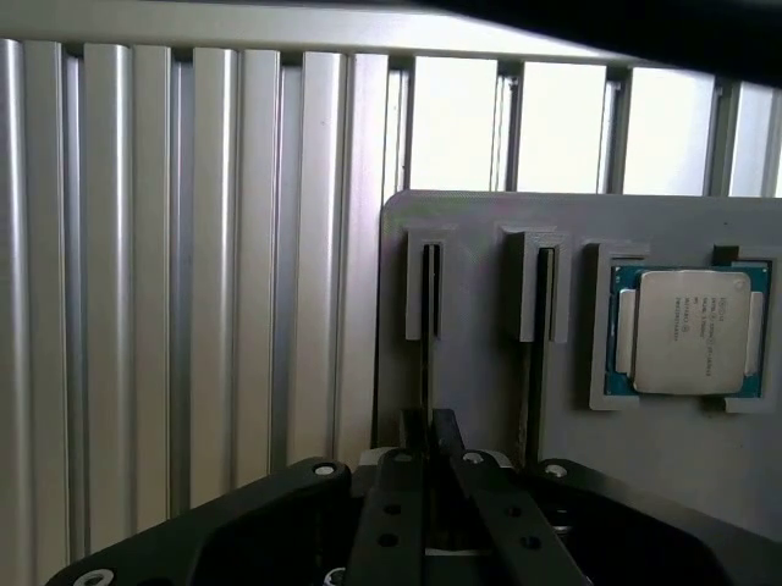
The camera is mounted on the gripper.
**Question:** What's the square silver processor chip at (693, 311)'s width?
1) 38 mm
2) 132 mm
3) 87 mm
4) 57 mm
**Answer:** 1) 38 mm

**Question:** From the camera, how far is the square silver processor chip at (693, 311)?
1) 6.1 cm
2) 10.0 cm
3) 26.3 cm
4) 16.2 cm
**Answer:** 4) 16.2 cm

